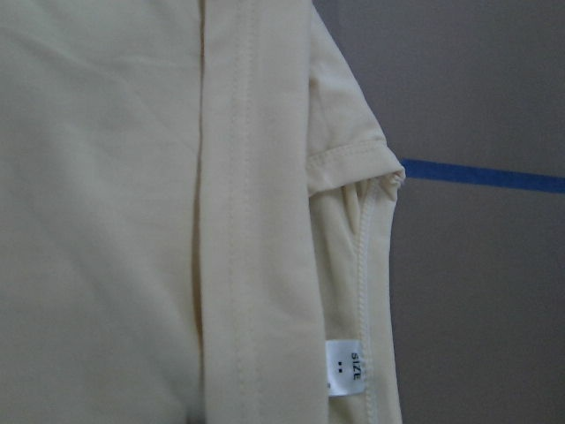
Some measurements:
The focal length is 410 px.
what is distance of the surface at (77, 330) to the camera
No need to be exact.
5 in

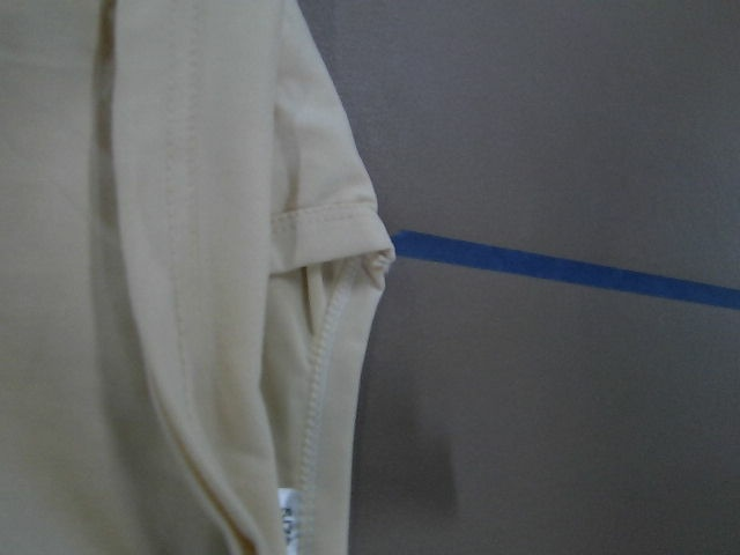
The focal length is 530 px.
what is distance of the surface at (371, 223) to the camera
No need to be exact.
7 in

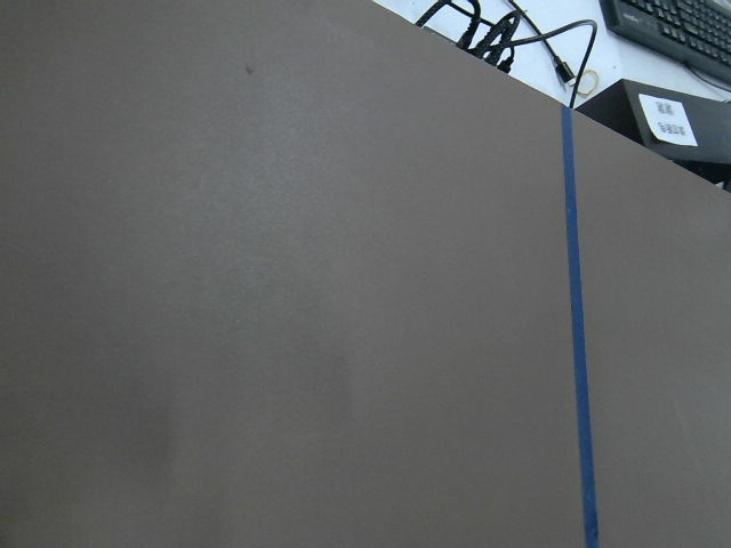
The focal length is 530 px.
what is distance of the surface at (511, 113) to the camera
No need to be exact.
13 in

